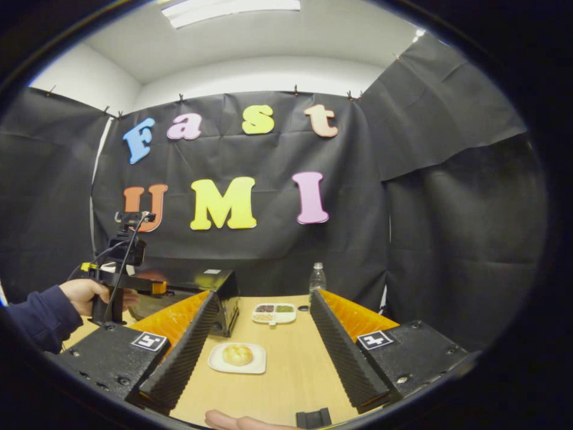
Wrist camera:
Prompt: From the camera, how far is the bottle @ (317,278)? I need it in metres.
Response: 0.60

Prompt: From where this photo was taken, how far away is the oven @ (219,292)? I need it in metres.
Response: 0.43

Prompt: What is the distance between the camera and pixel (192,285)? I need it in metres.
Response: 0.43

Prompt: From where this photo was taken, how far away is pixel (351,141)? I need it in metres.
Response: 1.04

